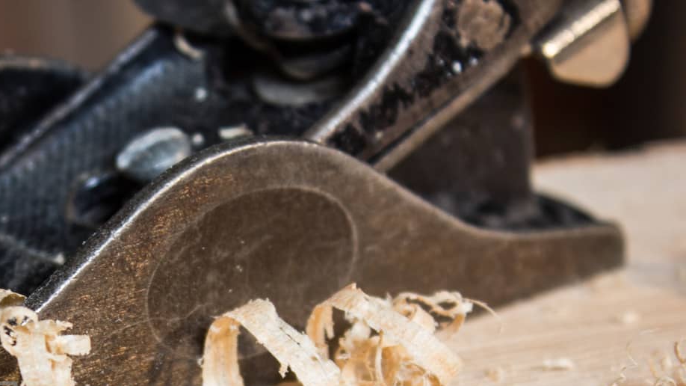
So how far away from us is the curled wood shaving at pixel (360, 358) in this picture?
about 23.1 cm

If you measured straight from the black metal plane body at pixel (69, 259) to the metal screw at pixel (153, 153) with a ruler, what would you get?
about 3.9 cm

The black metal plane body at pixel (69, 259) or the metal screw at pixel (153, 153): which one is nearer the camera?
the black metal plane body

